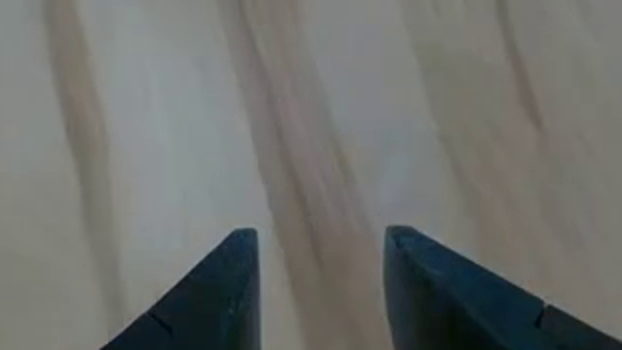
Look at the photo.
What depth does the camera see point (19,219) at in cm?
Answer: 16.4 cm.
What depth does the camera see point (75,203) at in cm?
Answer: 16.5 cm.
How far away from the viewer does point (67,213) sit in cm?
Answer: 16.5 cm.
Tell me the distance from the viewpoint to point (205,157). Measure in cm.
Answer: 16.7 cm.
